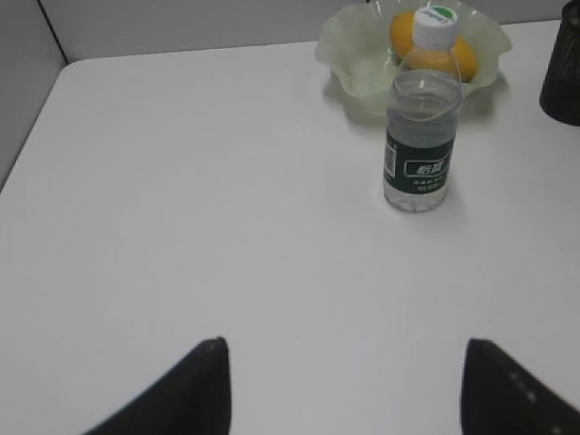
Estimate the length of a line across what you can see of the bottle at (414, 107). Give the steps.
Real span ≈ 5.4 cm
Endpoints: (389, 104), (458, 113)
Span in pixels = √((458 - 389)² + (113 - 104)²) = 70 px
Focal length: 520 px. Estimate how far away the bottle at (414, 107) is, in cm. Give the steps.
Distance = focal length · real span / span in pixels = 520 · 5.4 / 70 = 40.1 cm
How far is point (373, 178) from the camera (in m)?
0.511
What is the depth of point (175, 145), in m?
0.557
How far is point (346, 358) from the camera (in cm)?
38.4
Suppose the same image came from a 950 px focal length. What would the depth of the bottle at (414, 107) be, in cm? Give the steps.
Distance = focal length · real span / span in pixels = 950 · 5.4 / 70 = 73.3 cm
